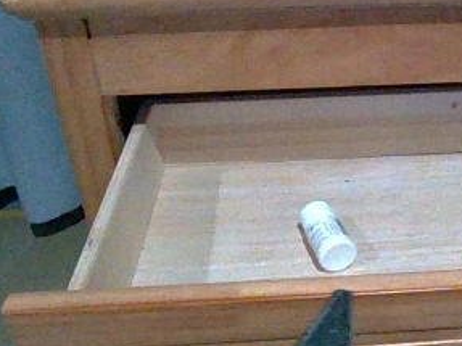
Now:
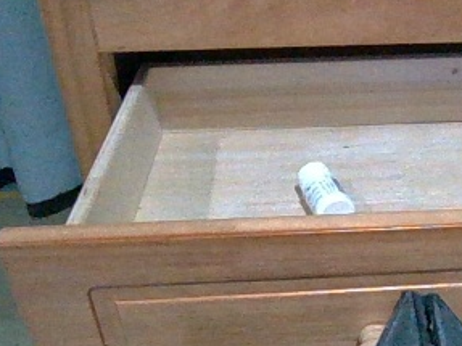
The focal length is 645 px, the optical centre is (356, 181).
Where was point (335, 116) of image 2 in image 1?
[336, 150]
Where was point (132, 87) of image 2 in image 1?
[135, 127]
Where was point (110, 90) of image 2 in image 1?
[112, 130]
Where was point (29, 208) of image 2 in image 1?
[33, 227]
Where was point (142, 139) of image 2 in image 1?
[145, 178]
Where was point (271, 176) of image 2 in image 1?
[273, 212]
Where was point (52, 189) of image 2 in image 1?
[55, 209]
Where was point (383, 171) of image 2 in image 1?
[384, 208]
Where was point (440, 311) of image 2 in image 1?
on the gripper
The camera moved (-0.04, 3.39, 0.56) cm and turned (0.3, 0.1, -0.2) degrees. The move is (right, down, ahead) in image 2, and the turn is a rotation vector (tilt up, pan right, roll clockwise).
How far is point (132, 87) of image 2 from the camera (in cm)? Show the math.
In image 1: (135, 127)
Lens distortion: small
With the camera's turn undone = (135, 127) rotated by (-0.3, -0.1, 0.2) degrees = (134, 130)
Disparity in y = 130 - 87 = 43 px
Pixels from centre = 130 - 181 = -51 px
Depth = (focal length * move down - pixels from centre * move ahead) / disparity = (645 * 3.39 - (-51) * 0.56) / 43 = (2186.55 - (-28.56)) / 43 = 2215.11 / 43 = 51.5 cm
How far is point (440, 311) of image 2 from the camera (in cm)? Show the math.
In image 1: it moves with the camera, so can't triangulate
Depth ~ 9.3 cm
